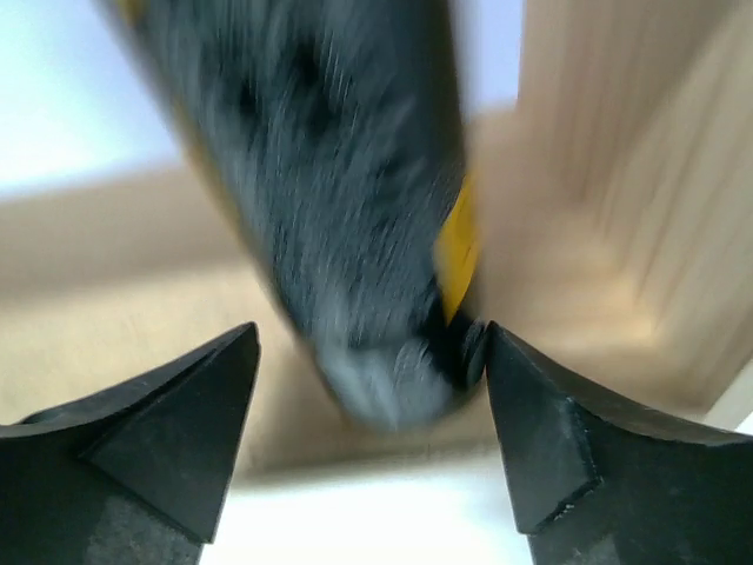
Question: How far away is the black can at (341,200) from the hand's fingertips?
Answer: I'd put it at 7.5 cm.

